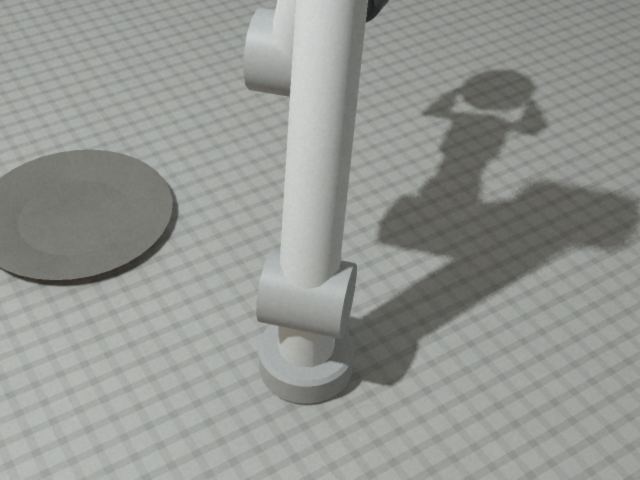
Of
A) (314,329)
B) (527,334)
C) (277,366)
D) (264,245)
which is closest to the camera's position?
(314,329)

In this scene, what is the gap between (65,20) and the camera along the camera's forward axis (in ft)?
4.579

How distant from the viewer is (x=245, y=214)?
108.2 cm

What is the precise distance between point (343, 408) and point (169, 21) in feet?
2.522

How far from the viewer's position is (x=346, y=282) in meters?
0.803

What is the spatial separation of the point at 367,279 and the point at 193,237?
0.210 m

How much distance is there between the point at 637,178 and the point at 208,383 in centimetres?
61.6

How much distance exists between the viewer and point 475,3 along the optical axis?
4.819 feet

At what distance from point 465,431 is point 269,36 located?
1.352ft

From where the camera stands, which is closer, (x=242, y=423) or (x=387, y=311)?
(x=242, y=423)

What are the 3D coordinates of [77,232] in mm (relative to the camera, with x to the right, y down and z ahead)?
(-281, -9, 1045)

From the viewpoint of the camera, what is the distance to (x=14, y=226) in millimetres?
1048

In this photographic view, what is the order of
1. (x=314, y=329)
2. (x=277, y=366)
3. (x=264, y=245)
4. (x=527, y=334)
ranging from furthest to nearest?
(x=264, y=245)
(x=527, y=334)
(x=277, y=366)
(x=314, y=329)

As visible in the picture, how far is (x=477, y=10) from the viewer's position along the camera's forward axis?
1453 mm

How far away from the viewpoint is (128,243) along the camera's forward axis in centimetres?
102.5

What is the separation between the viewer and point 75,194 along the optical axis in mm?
1094

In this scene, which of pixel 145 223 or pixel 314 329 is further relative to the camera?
pixel 145 223

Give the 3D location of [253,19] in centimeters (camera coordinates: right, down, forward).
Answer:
(-5.7, -18.7, 76.7)

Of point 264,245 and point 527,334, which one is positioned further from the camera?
point 264,245

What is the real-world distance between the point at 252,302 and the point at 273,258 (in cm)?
16.8

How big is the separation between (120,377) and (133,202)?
26.0 cm

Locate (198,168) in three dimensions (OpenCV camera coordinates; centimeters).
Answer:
(-15.4, -9.0, 114.2)

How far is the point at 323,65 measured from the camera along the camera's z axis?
693 millimetres
